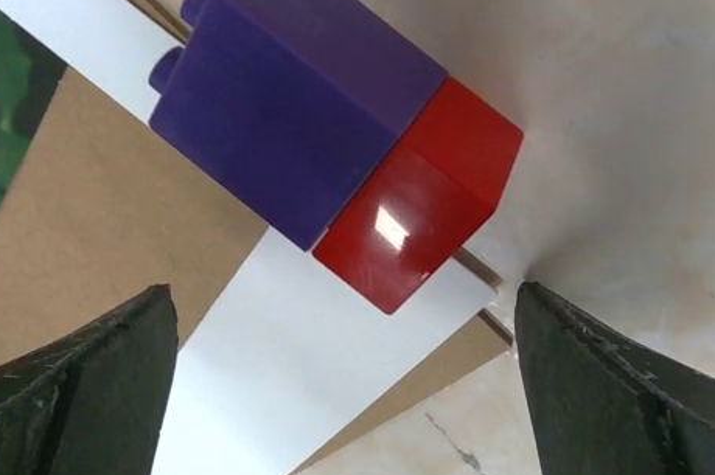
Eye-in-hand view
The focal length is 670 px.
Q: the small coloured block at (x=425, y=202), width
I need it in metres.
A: Approximately 0.019 m.
